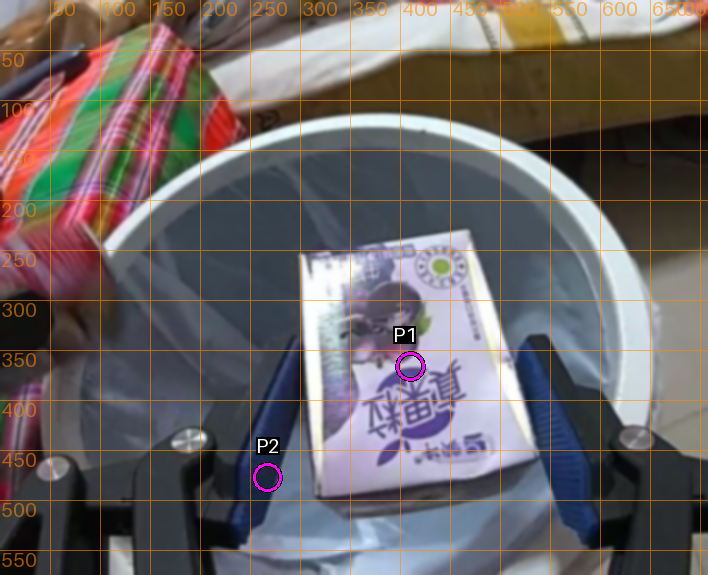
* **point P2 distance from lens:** 87 millimeters
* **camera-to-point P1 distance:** 112 millimeters
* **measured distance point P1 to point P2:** 43 millimeters
